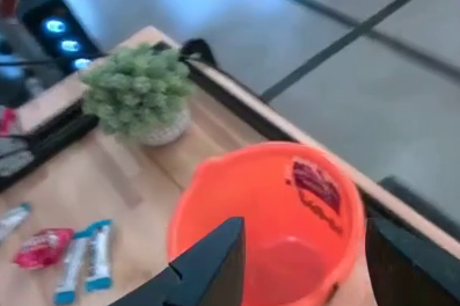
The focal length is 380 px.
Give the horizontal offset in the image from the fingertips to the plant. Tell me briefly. Maybe 19.1 cm to the left.
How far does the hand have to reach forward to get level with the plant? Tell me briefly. Approx. 39.1 cm.
